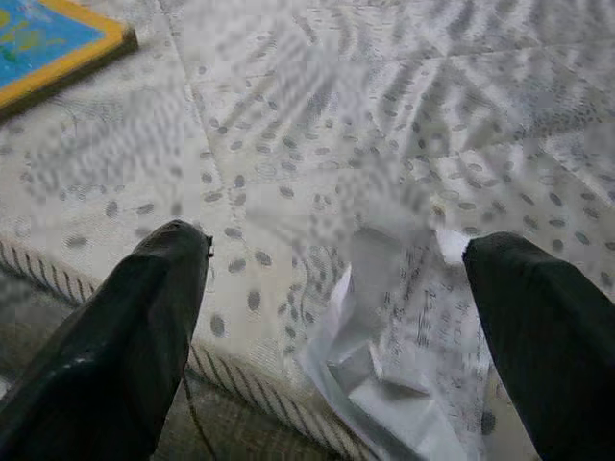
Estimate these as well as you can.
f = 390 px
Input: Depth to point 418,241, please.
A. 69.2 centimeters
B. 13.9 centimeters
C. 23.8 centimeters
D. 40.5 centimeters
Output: B
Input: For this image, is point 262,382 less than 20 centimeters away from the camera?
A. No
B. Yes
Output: B
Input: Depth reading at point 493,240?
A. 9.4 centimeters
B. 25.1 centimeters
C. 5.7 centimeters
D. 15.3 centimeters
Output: A
